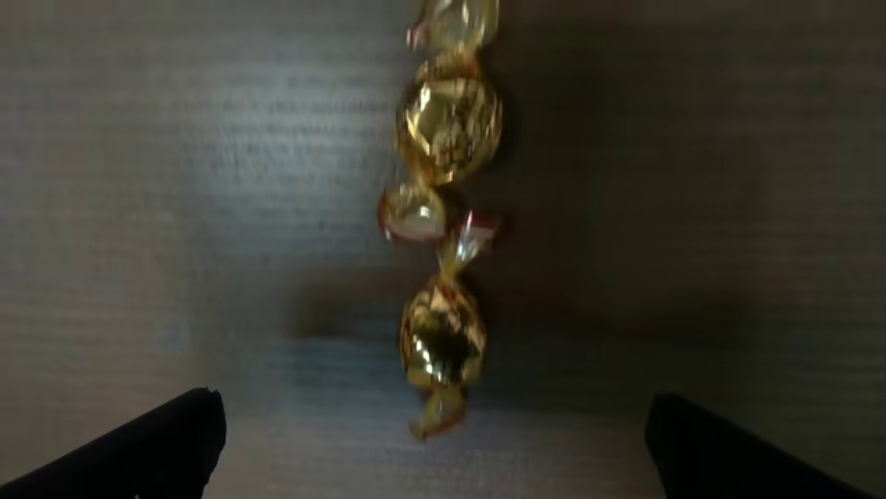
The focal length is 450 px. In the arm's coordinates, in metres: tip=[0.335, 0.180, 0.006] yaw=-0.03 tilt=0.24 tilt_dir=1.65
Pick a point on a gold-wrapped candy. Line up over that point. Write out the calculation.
Gold-wrapped candy: pixel (440, 325)
Where the gripper would land: (443, 377)
Error right in the image: about 0.000 m
Error up in the image: about 0.012 m
Image right, in the arm's axes = (cos(yaw), sin(yaw)) = (cos(-0.03), sin(-0.03)) = (1.000, -0.030)
Image up, in the arm's axes = (-sin(yaw), cos(yaw)) = (0.030, 1.000)
Move = error right * image right + error up * image up = 0.000 * (1.000, -0.030) + 0.012 * (0.030, 1.000) = (0.000, 0.012) m
New position = tip + move = (0.335, 0.180) + (0.000, 0.012) = (0.335, 0.192) m
Length of the move = sqrt(0.000^2 + 0.012^2) = 0.012 m
Lined up before the move (within 0.02 m)? 0.012 < 0.02, so yes
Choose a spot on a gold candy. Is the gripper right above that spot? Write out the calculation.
Gold candy: pixel (450, 106)
Where the gripper would land: (443, 377)
Error right in the image: about 0.000 m
Error up in the image: about 0.060 m
Image right, in the arm's axes = (cos(yaw), sin(yaw)) = (cos(-0.03), sin(-0.03)) = (1.000, -0.030)
Image up, in the arm's axes = (-sin(yaw), cos(yaw)) = (0.030, 1.000)
Move = error right * image right + error up * image up = 0.000 * (1.000, -0.030) + 0.060 * (0.030, 1.000) = (0.002, 0.060) m
New position = tip + move = (0.335, 0.180) + (0.002, 0.060) = (0.337, 0.240) m
Length of the move = sqrt(0.002^2 + 0.060^2) = 0.060 m
Lined up (within 0.02 m)? 0.060 >= 0.02, so no
